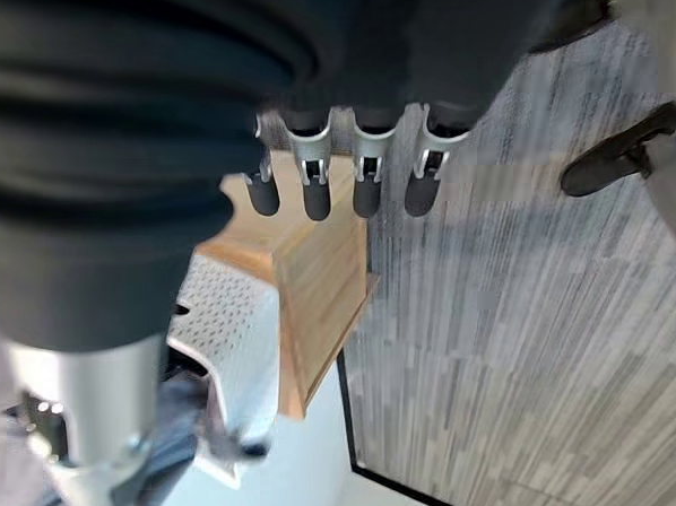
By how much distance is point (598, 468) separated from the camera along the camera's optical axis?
0.97 meters

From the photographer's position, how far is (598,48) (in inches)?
20.46

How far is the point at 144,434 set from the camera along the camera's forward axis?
3.34 inches

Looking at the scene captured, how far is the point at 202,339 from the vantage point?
1.267ft

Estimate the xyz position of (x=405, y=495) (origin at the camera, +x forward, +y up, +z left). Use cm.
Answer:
(144.1, -99.3, -27.4)

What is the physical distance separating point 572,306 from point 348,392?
28.80 inches

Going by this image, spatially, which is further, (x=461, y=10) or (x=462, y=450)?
(x=462, y=450)

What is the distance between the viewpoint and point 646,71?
50.7cm

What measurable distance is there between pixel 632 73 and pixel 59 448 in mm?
694

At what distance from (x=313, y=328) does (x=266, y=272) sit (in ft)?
0.74

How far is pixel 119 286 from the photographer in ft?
0.19

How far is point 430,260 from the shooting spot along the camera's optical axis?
0.81 m

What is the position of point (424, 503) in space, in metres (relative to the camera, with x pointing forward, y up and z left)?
(1.423, -1.011, -0.348)

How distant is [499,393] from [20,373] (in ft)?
3.48

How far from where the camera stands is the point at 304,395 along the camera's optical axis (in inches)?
26.39

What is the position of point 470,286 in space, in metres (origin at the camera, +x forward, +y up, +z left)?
(0.811, -0.074, -0.293)

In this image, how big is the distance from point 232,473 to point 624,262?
30.47 inches

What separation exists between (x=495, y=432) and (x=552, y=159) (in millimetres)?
786

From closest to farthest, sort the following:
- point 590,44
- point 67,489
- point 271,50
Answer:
point 271,50 → point 67,489 → point 590,44

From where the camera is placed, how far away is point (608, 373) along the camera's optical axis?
80.7 cm

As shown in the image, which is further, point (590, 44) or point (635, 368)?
point (635, 368)

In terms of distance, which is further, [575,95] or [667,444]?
[667,444]

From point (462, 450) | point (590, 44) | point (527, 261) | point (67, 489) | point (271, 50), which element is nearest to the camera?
point (271, 50)
